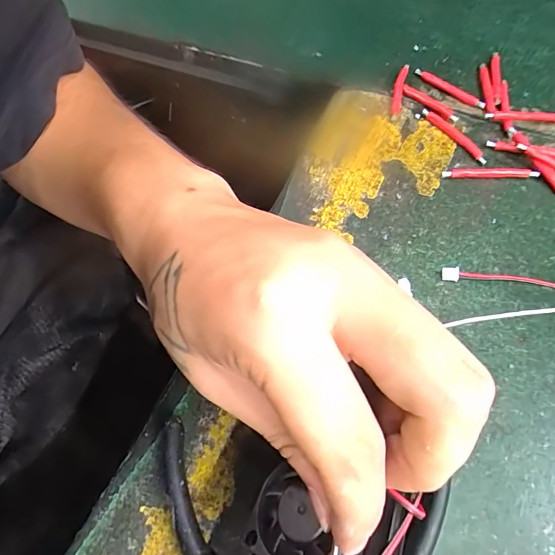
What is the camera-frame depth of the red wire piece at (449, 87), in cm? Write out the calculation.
Opposite edges: (414, 71), (484, 107)
True size parallel to the image plane ≈ 5.9 cm
Apparent size = sqrt((484 - 414)^2 + (107 - 71)^2) = 79 px
Focal length ≈ 420 px
Distance = focal length * true size / apparent size = 420 * 5.9 / 79 = 31.4 cm
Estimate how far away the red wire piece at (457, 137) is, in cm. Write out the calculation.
Opposite edges: (423, 109), (485, 160)
True size parallel to the image plane ≈ 5.6 cm
Apparent size = sqrt((485 - 423)^2 + (160 - 109)^2) = 80 px
Distance = focal length * true size / apparent size = 420 * 5.6 / 80 = 29.4 cm
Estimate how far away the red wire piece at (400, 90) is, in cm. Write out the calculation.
Opposite edges: (404, 65), (393, 116)
True size parallel to the image plane ≈ 3.9 cm
Apparent size = sqrt((404 - 393)^2 + (116 - 65)^2) = 52 px
Distance = focal length * true size / apparent size = 420 * 3.9 / 52 = 31.5 cm
